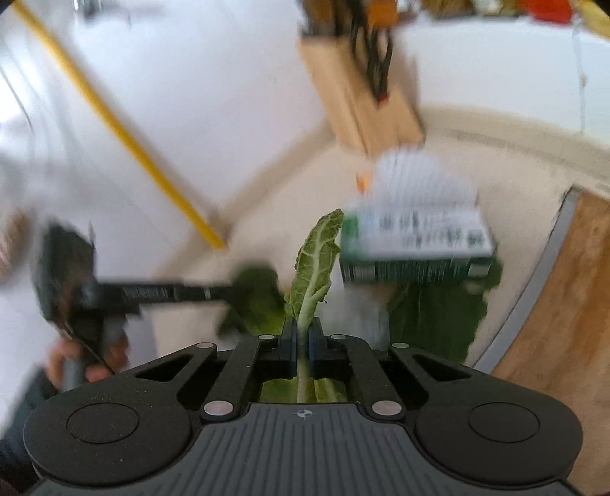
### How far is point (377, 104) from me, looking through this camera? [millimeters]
Depth: 332 mm.

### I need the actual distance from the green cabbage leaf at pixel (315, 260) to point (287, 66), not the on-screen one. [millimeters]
Best guess: 449 mm.

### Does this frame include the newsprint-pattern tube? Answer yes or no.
no

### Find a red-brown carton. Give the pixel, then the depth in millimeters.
I can't spot any red-brown carton.

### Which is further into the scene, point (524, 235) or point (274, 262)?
Probably point (274, 262).

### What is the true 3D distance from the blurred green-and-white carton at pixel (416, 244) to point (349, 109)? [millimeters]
That's roughly 247 mm.

